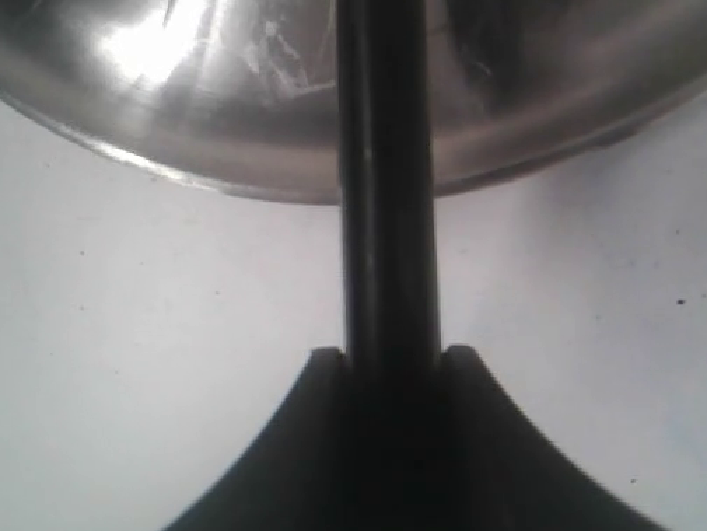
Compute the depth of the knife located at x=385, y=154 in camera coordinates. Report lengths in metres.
0.108

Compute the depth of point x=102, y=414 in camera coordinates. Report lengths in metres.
0.212

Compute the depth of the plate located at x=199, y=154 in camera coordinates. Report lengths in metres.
0.159

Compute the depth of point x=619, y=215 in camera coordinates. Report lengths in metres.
0.153

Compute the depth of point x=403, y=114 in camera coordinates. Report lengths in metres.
0.108

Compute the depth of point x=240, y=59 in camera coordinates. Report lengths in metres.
0.152

